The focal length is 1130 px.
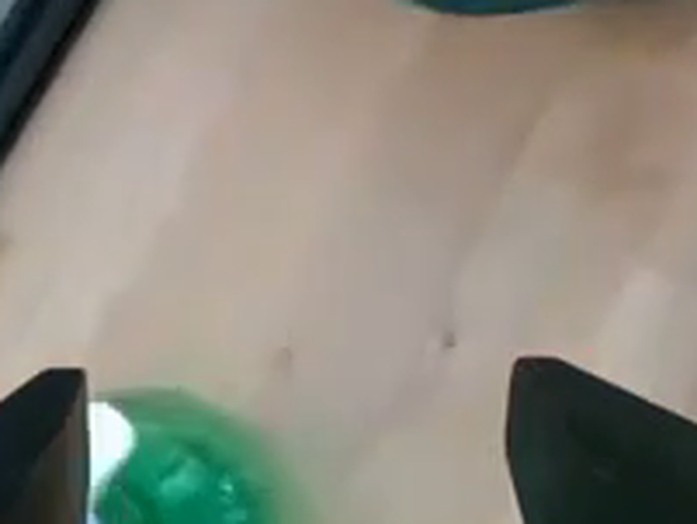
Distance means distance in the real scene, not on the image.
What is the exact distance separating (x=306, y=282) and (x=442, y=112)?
0.07 m

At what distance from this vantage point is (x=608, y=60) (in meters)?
0.38

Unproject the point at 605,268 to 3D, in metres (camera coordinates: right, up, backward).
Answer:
(0.078, -0.002, -0.363)

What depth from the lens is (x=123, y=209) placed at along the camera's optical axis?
385 millimetres

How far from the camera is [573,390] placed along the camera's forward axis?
101mm

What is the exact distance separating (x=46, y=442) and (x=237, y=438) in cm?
28.0

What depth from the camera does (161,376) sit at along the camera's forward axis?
0.37 m

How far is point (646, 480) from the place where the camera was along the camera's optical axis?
3.30 inches

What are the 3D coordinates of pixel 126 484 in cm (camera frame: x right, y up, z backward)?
(-5.7, -5.6, -28.3)

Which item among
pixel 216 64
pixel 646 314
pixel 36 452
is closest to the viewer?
pixel 36 452

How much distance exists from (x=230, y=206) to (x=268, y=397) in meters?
0.07

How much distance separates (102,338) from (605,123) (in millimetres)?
179

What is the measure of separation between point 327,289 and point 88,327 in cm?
8.2

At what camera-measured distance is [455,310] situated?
14.38 inches

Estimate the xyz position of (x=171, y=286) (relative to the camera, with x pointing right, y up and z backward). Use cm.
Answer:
(-6.0, -0.8, -37.6)

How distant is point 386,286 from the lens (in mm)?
369

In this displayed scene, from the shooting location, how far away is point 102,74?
397 mm

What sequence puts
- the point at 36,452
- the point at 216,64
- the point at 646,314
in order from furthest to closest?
the point at 216,64, the point at 646,314, the point at 36,452

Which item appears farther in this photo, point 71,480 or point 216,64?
point 216,64

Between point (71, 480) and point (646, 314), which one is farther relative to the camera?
point (646, 314)

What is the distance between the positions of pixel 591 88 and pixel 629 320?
0.08m

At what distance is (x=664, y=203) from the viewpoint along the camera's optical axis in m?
0.37

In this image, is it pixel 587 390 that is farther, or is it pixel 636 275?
pixel 636 275
